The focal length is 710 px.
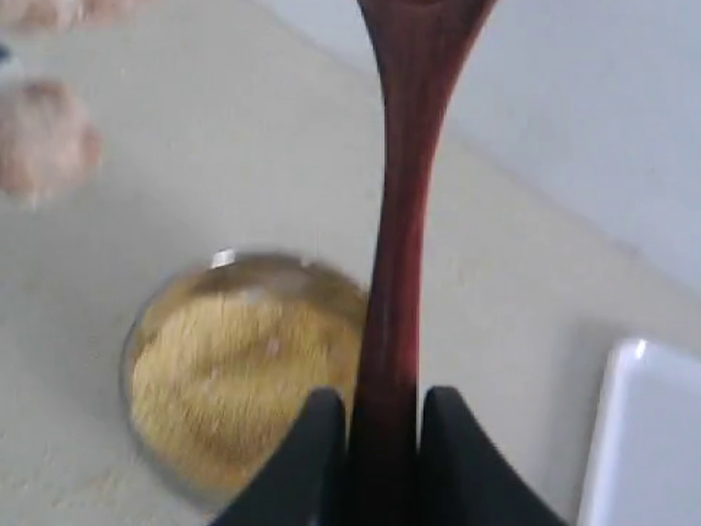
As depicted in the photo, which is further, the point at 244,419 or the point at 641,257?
the point at 641,257

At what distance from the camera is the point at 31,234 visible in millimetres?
466

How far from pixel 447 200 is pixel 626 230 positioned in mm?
139

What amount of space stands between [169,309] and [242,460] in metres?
0.09

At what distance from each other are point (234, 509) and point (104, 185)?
1.506 ft

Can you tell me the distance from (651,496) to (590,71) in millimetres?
284

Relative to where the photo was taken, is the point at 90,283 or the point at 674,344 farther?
the point at 674,344

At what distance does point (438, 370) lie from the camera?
44.5 centimetres

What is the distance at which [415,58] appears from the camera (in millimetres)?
119

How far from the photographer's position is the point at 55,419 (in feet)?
1.27

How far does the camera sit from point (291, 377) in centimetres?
37.8

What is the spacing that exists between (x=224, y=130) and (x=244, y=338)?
22.9 centimetres

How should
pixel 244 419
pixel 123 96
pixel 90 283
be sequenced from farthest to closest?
pixel 123 96
pixel 90 283
pixel 244 419

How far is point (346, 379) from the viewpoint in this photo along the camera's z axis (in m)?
0.38

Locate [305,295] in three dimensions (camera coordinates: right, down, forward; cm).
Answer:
(-2.6, 1.9, 40.9)

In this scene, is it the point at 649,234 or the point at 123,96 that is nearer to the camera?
the point at 649,234

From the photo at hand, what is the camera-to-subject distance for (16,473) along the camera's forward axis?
1.200ft

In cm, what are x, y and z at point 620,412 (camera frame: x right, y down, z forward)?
(16.9, 9.4, 44.2)

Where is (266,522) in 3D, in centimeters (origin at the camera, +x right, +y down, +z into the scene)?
(-0.9, 2.8, 7.8)

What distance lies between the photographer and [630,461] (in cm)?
42.3

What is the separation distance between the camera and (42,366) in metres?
0.41

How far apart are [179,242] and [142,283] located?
0.04m

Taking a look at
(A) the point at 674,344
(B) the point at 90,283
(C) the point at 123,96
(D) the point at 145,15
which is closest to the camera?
(B) the point at 90,283
